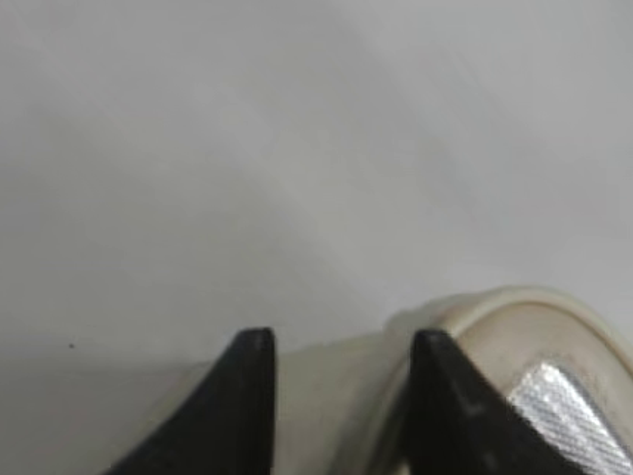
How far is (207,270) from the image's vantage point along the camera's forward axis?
262 mm

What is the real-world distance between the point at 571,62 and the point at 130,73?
0.727ft

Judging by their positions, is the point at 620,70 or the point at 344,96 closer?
the point at 344,96

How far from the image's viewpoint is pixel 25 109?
0.245m

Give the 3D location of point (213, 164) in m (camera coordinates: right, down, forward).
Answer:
(-0.039, -0.027, 0.270)

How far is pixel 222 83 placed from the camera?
0.909 feet

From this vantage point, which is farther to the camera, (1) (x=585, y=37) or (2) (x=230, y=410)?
(1) (x=585, y=37)

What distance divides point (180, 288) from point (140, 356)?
0.086ft

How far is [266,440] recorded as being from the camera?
0.110 metres

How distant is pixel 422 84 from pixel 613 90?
11.7 centimetres

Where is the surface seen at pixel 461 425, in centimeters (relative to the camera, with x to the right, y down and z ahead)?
(1.7, 2.2, 8.8)

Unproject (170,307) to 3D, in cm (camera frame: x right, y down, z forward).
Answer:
(-5.1, 2.4, 25.4)

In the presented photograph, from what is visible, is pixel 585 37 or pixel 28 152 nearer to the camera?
pixel 28 152

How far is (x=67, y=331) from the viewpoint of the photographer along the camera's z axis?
0.239 m

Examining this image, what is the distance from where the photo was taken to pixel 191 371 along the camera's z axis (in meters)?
0.254

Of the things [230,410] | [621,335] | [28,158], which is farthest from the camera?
[621,335]

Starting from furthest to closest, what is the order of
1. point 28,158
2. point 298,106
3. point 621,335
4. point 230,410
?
point 621,335
point 298,106
point 28,158
point 230,410

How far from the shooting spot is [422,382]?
105 millimetres

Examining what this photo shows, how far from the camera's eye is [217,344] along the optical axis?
25.9 cm

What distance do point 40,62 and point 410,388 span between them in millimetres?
194

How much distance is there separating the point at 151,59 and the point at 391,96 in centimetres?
10.4

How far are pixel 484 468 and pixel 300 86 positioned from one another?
0.755ft

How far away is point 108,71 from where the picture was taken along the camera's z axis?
259 millimetres
